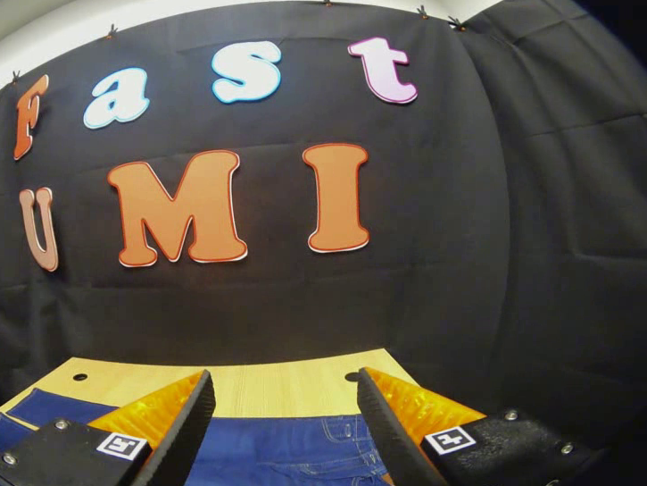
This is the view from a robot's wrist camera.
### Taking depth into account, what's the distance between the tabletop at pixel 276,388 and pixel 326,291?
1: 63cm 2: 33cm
2

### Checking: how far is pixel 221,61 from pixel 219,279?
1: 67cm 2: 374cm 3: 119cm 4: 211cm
1

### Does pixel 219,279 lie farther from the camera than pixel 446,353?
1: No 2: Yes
1

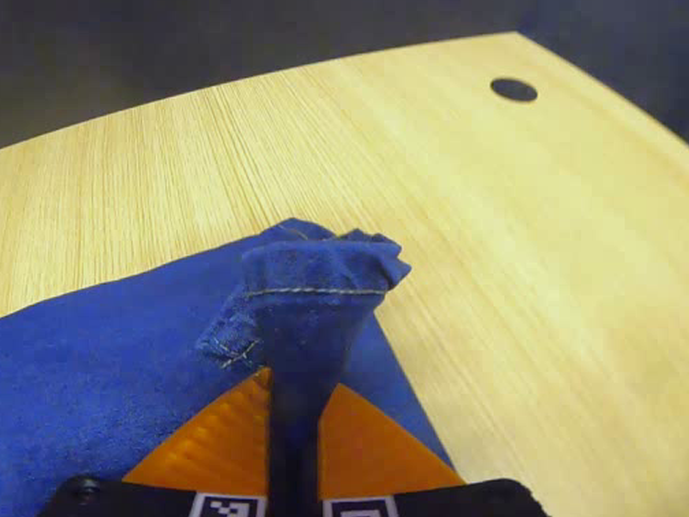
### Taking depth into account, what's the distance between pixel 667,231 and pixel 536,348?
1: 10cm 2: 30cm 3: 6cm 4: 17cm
4

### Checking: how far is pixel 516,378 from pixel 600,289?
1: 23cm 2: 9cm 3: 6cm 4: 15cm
2

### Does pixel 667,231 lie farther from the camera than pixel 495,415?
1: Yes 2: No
1

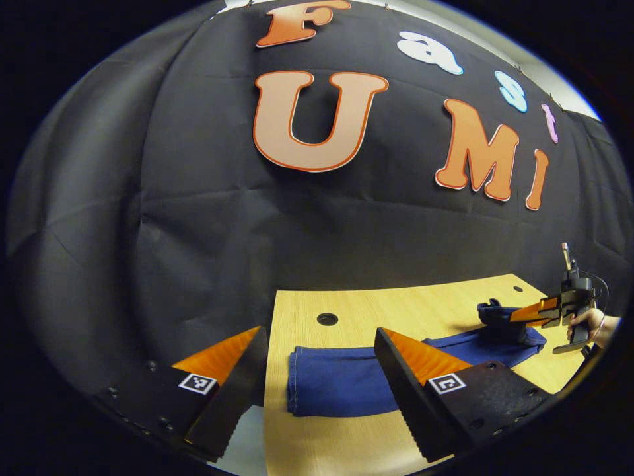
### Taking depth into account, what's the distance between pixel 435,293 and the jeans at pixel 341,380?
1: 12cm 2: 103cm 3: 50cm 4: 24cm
3

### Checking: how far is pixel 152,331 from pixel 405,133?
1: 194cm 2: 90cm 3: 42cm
2

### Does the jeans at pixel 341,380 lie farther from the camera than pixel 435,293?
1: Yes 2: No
2

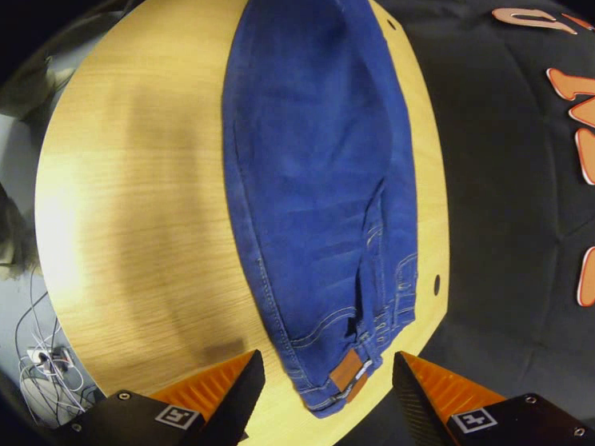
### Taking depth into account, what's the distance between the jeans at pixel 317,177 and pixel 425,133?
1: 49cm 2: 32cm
1

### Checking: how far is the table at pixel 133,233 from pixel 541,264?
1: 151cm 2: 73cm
2

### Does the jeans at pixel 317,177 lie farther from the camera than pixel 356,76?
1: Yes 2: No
2

